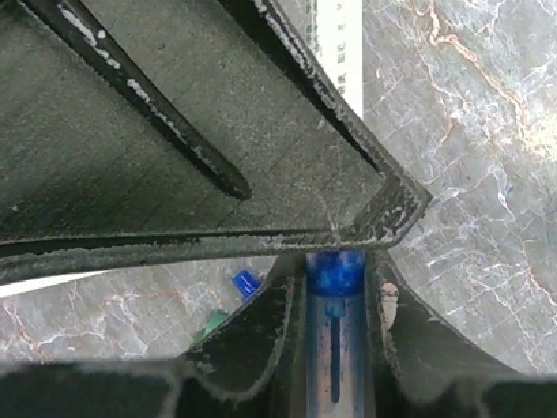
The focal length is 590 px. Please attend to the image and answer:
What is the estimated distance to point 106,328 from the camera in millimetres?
325

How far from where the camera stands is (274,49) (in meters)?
0.10

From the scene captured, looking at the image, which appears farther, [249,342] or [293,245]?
[293,245]

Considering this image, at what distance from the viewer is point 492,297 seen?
0.893 ft

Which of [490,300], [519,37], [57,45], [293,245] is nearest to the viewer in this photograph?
[57,45]

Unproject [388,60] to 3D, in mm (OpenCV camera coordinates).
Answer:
(49, -65, 252)

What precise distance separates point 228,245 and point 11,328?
0.28 meters

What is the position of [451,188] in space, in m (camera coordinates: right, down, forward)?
(0.079, -0.009, 0.262)

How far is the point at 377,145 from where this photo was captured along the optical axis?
0.11 m

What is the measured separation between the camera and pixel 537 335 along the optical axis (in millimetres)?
272

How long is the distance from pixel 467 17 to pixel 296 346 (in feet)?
0.65

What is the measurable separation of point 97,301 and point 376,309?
25.1 cm

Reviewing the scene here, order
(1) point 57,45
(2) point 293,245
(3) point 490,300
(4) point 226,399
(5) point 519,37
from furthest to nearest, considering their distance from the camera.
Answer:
(3) point 490,300, (5) point 519,37, (2) point 293,245, (1) point 57,45, (4) point 226,399

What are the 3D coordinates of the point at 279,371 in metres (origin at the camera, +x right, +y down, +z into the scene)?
(0.000, 0.020, 0.074)

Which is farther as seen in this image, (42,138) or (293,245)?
(293,245)

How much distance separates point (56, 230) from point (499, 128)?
20.9 cm

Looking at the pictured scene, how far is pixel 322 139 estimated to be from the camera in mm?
106

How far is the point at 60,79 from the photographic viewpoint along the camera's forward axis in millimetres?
86

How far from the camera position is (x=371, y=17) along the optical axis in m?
0.25

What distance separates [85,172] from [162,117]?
1.4cm

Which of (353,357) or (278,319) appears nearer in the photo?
(278,319)

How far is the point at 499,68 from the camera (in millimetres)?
242

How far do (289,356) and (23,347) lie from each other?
0.980ft
